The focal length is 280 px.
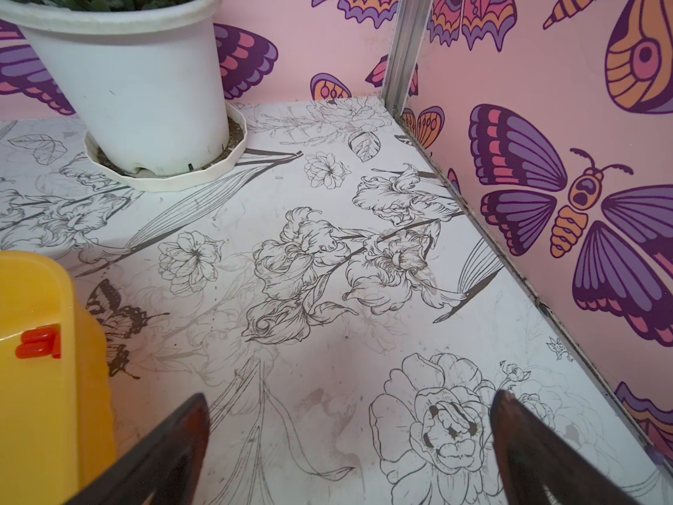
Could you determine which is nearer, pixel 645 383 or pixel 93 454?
pixel 93 454

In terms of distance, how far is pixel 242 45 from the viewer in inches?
15.54

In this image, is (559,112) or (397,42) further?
(397,42)

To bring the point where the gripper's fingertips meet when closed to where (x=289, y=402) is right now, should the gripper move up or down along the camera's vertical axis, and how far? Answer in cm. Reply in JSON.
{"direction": "down", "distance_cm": 5.0}

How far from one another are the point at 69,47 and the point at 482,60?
1.319 feet

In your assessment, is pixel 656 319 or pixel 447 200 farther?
pixel 447 200

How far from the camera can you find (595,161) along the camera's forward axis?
24.8cm

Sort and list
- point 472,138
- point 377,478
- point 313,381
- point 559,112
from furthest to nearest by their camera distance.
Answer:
point 472,138 → point 559,112 → point 313,381 → point 377,478

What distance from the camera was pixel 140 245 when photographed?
0.878ft

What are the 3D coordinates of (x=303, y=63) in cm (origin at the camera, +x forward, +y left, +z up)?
(43.6, 5.0, 27.2)

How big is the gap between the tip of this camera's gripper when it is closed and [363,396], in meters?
0.13

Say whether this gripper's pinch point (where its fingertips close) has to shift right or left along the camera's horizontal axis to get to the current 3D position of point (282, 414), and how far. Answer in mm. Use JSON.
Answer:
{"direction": "left", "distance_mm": 42}

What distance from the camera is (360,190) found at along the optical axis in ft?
1.12

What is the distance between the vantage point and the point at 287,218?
0.998 ft

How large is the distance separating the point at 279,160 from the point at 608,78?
0.33 metres

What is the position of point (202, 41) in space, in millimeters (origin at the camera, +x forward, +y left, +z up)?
(255, 119, 176)

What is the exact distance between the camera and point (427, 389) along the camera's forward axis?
21.9 centimetres

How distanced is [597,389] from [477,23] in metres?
0.38

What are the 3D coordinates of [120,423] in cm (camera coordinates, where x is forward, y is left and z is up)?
(18.9, 13.7, -10.2)

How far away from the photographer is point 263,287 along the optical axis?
256 mm

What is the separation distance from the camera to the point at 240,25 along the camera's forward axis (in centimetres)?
38.0

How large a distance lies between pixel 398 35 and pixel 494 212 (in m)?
0.30

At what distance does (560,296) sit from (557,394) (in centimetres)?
12.4

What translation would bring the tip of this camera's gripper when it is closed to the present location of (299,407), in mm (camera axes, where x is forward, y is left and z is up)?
(108, 30, -53)

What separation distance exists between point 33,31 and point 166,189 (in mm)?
133

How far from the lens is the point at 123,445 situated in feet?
0.60

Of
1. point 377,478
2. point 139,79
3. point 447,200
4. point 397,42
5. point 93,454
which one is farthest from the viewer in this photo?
point 397,42
